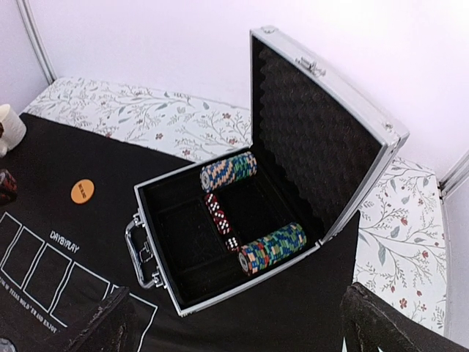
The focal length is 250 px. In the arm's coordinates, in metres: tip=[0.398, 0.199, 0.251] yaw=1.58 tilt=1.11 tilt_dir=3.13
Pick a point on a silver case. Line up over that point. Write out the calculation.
Silver case: pixel (390, 132)
Spot straight below the gripper: (234, 330)
Gap right in the picture ≈ 0.112 m
Gap up in the picture ≈ 0.101 m
Picture right, in the arm's axes = (cos(yaw), sin(yaw)) = (cos(1.58), sin(1.58)) = (-0.009, 1.000)
Picture up, in the arm's axes = (-sin(yaw), cos(yaw)) = (-1.000, -0.009)
Move = gap right × picture right + gap up × picture up = 0.112 × (-0.009, 1.000) + 0.101 × (-1.000, -0.009) = (-0.102, 0.111) m
Target = tip + move = (0.398, 0.199) + (-0.102, 0.111) = (0.296, 0.310) m
Distance to move = √((-0.102)² + 0.111²) = 0.151 m
Already lined up (within 0.02 m)? 0.151 ≥ 0.02, so no
